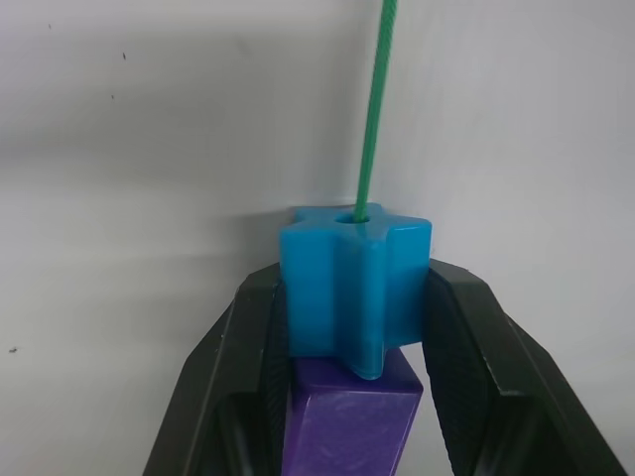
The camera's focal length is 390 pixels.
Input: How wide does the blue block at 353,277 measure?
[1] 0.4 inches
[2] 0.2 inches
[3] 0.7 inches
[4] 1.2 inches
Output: [4] 1.2 inches
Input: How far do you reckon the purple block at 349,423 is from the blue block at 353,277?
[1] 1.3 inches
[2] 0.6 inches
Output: [1] 1.3 inches
